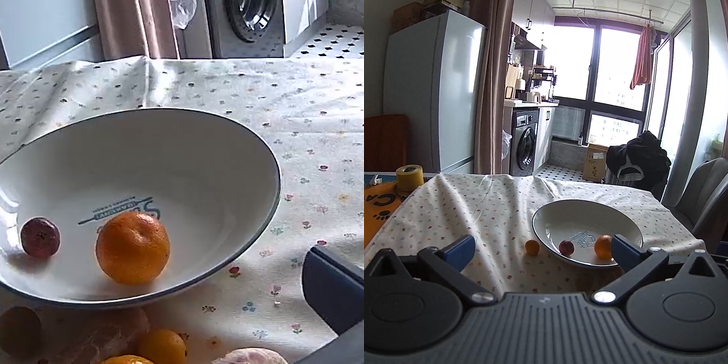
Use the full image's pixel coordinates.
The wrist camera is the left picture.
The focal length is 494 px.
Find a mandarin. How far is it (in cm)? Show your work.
Position in the image: (133, 247)
Edge pixels: (95, 248), (170, 248)
Size in the image = 170 − 95 = 75 px
Actual size ≈ 4.3 cm
Distance from the camera = focal length × actual size ÷ size in the image = 494 × 4.3 ÷ 75 = 28.3 cm
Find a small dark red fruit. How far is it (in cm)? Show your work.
Position in the image: (40, 237)
Edge pixels: (40, 217), (40, 260)
Size in the image = 260 − 217 = 43 px
Actual size ≈ 2.8 cm
Distance from the camera = focal length × actual size ÷ size in the image = 494 × 2.8 ÷ 43 = 32.2 cm
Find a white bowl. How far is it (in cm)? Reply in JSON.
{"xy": [235, 156], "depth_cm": 34.5}
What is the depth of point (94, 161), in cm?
39.3
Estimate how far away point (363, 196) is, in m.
0.322
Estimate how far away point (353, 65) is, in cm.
51.4
